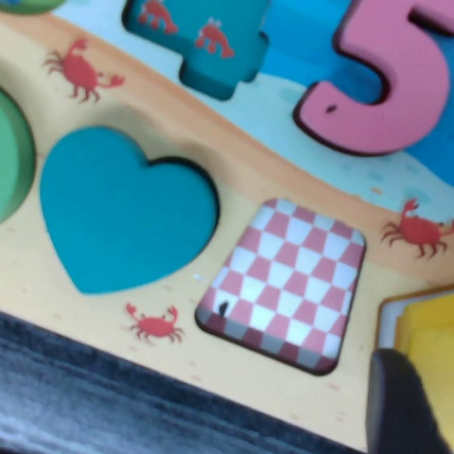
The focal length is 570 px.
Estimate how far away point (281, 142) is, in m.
0.097
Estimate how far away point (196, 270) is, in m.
0.100
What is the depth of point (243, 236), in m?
0.103
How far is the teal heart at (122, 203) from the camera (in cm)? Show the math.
Physical size ≈ 2.8 cm
Opposite edges: (47, 224), (211, 180)
Size in the image = √((211 - 47)² + (224 - 180)²) = 170 px
Distance = focal length · physical size / size in the image = 570 · 2.8 / 170 = 9.4 cm
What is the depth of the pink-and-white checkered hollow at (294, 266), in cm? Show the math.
Physical size ≈ 2.8 cm
Opposite edges: (260, 351), (316, 214)
Size in the image = √((316 - 260)² + (351 - 214)²) = 148 px
Distance = focal length · physical size / size in the image = 570 · 2.8 / 148 = 10.8 cm
